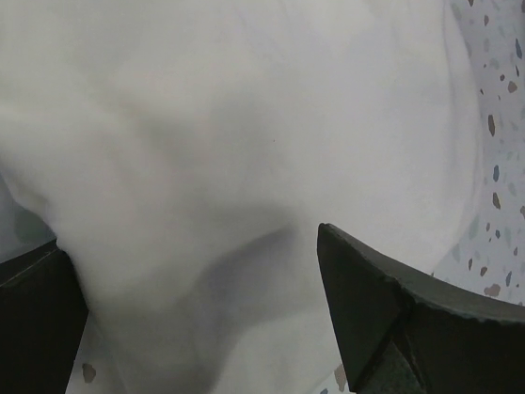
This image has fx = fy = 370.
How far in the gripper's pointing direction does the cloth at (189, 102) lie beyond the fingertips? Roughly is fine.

Roughly 4 centimetres

